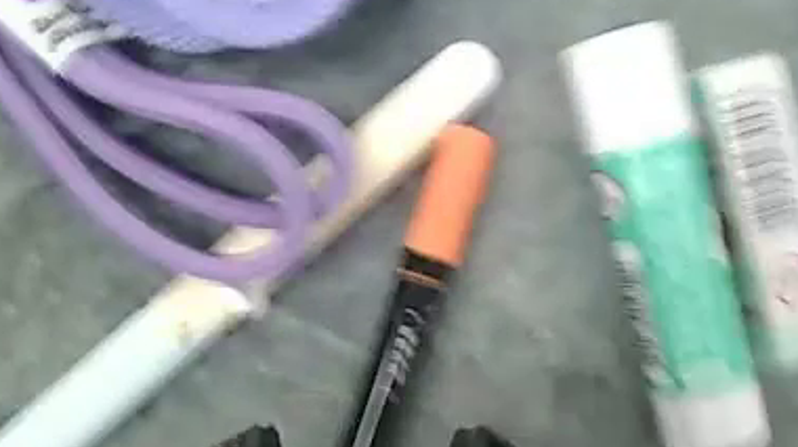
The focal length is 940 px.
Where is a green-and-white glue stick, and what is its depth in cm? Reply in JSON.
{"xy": [624, 74], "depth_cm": 17.7}
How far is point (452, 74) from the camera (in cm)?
18.4
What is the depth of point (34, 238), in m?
0.179
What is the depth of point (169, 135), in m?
0.182
